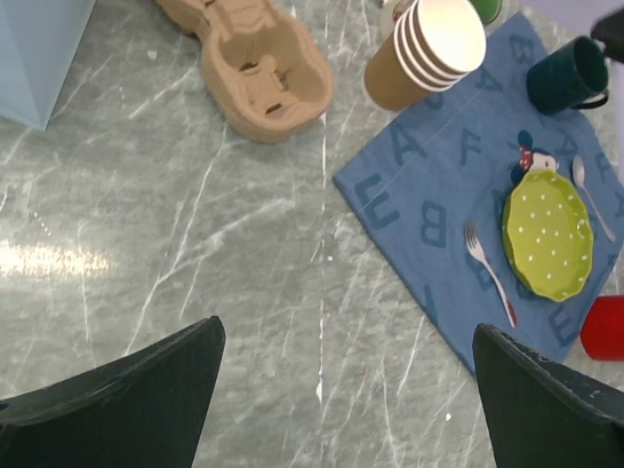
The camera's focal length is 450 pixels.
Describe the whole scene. A grey marbled surface holds a blue cloth printed with letters, with a yellow-green plate, a fork, a spoon and a dark teal mug on it. A stack of paper cups and a brown molded pulp carrier are near the top, and part of a red object shows at the right edge. Two dark gripper fingers reach in from the bottom.
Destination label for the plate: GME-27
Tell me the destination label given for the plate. GME-27
What is the distance between the two-hole pulp cup carrier at (252, 58) and the dark teal mug at (566, 74), measured point to point, in inches? Format: JSON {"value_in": 18.1}
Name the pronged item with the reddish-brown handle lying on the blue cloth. It is a small fork.
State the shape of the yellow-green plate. Round
